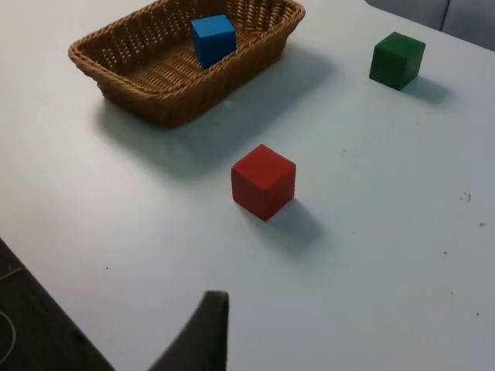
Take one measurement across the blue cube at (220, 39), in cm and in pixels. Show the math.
Physical size ~ 5.7 cm
Edge pixels: (194, 45), (235, 37)
Apparent size = sqrt((235 - 194)**2 + (45 - 37)**2) = 42 px
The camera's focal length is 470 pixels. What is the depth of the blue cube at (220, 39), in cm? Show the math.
Depth = focal length * physical size / apparent size = 470 * 5.7 / 42 = 63.8 cm
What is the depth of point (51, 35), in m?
0.768
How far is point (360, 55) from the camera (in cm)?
70.7
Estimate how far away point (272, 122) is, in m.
0.608
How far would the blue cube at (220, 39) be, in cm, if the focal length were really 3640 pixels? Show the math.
Depth = focal length * physical size / apparent size = 3640 * 5.7 / 42 = 494.0 cm
